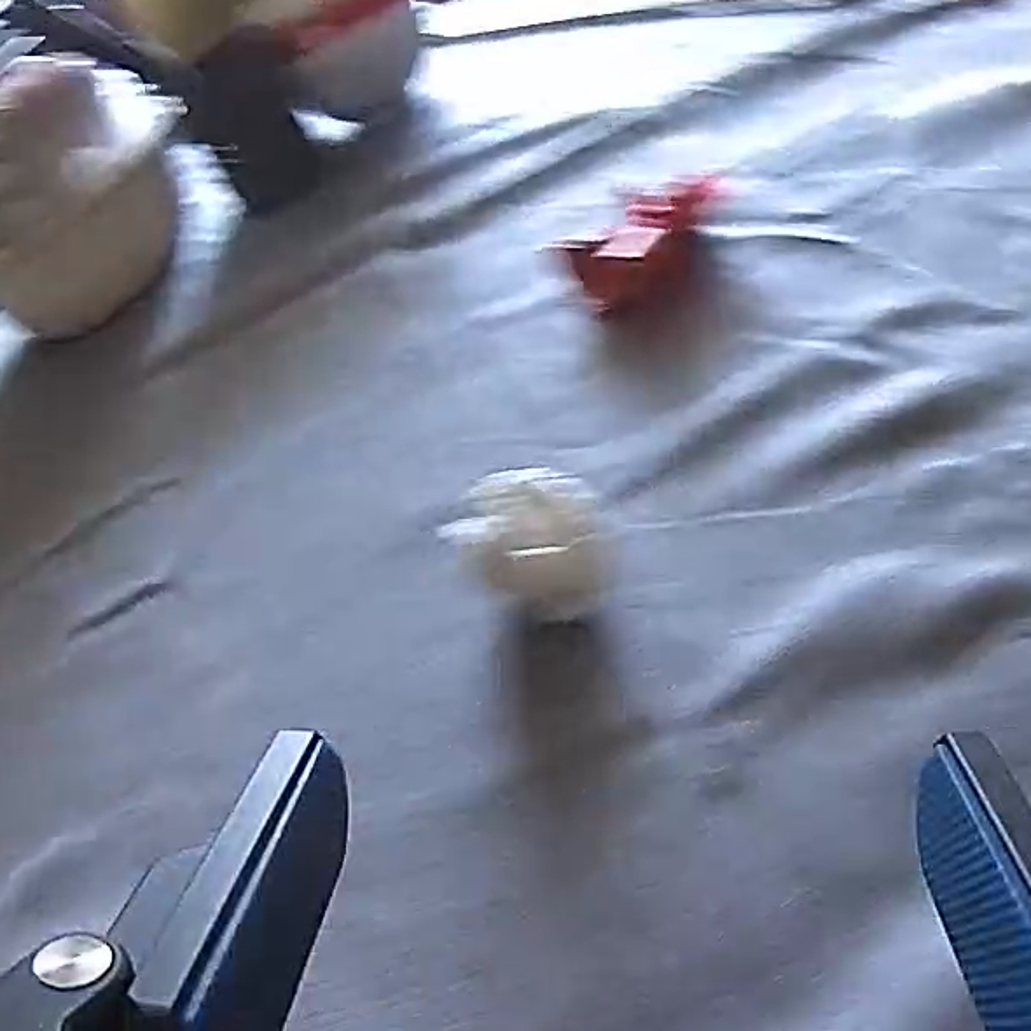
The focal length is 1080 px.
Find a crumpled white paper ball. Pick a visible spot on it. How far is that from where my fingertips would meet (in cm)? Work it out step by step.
Where the fingertips would meet: at (622, 755), depth ≈ 13.1 cm
Crumpled white paper ball: at (532, 544), depth ≈ 31.2 cm
Forward = object depth - fingertip depth = 31.2 - 13.1 = 18.1 cm
Right of the fingertips ≈ -2.6 cm
Down from the fingertips ≈ -1.5 cm
Total distance = √(forward² + right² + down²) = √(18.1² + (-2.6)² + (-1.5)²) = 18.3 cm
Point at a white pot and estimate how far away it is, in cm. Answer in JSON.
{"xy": [69, 203], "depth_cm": 55.7}
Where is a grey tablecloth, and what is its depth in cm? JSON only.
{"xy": [977, 360], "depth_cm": 35.2}
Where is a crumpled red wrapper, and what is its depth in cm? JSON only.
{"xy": [640, 247], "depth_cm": 42.6}
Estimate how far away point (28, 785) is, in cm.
34.7
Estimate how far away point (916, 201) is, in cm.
42.9
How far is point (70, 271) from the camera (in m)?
0.581
